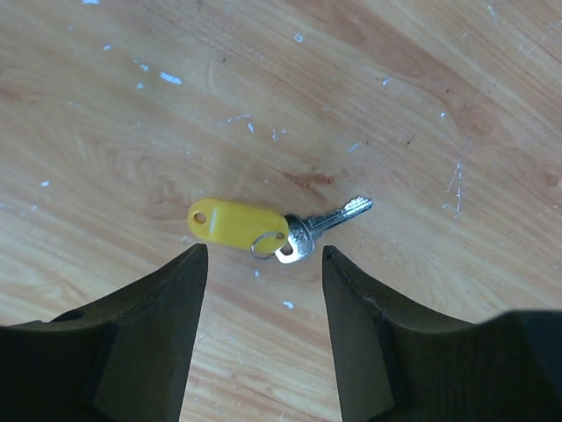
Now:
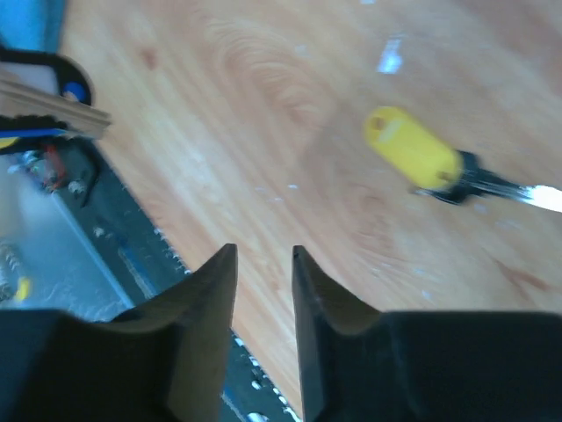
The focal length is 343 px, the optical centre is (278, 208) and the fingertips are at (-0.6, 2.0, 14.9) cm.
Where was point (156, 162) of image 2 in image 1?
out of view
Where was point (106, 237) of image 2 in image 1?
out of view
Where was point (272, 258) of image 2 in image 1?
[72, 288]
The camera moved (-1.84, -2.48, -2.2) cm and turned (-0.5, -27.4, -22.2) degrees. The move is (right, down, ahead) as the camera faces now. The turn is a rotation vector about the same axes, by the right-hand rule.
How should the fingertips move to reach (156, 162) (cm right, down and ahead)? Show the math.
In image 1: out of view, so can't triangulate
Depth ≈ 27.5 cm
Right of the camera = (x - centre x) × depth / focal length = (156 - 278) × 27.5 / 343 = -9.8 cm
Down from the camera = (y - centre y) × depth / focal length = (162 - 208) × 27.5 / 343 = -3.7 cm
From the fingertips = (right, down, depth) - fingertips = (-9.8, -3.7, 27.5) - (-0.6, 2.0, 14.9) = (-9.2, -5.7, 12.6) cm
Would closing now pinch that exact spot? no
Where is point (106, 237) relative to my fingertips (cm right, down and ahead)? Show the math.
In image 1: out of view, so can't triangulate
Depth ≈ 35.4 cm
Right of the camera = (x - centre x) × depth / focal length = (106 - 278) × 35.4 / 343 = -17.8 cm
Down from the camera = (y - centre y) × depth / focal length = (237 - 208) × 35.4 / 343 = 3.0 cm
From the fingertips = (right, down, depth) - fingertips = (-17.8, 3.0, 35.4) - (-0.6, 2.0, 14.9) = (-17.2, 1.0, 20.5) cm
Would closing now pinch that exact spot? no
